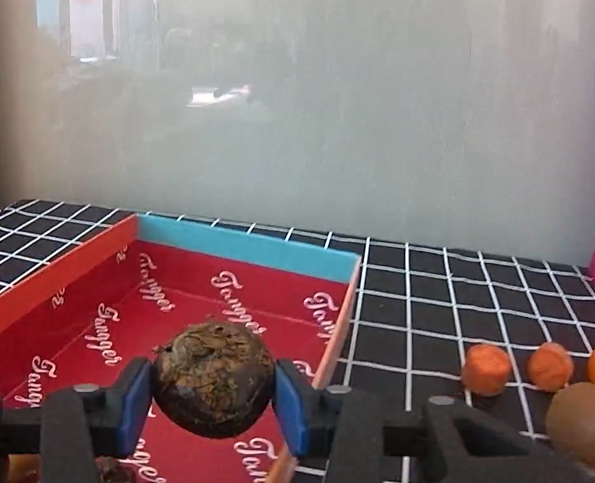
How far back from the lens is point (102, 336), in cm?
Looks like 28.6 centimeters.
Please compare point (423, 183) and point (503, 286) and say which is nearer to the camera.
Point (503, 286) is in front.
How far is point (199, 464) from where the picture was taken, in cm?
Depth: 20.3 centimeters.
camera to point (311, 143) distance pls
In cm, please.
Somewhere near 49.4 centimeters.
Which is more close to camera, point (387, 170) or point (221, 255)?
Point (221, 255).
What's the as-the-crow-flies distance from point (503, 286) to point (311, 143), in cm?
It comes to 24.1 centimeters.
